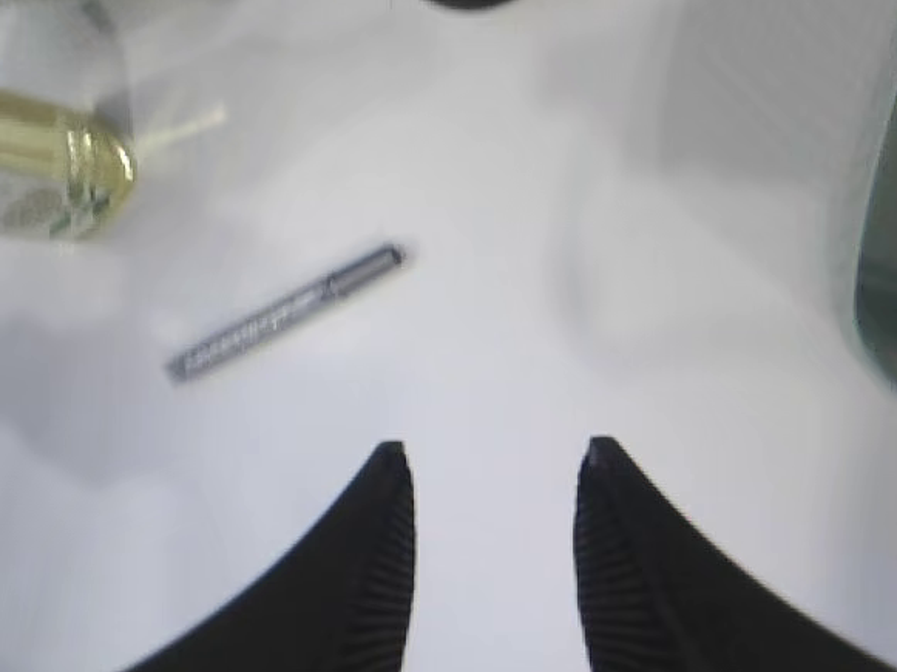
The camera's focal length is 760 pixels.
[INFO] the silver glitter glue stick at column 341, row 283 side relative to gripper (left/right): left
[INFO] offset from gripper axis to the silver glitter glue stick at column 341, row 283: left: 6.3 cm, down: 6.0 cm
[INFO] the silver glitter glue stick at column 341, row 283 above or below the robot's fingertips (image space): above
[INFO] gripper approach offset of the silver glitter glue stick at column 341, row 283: 21.5 cm
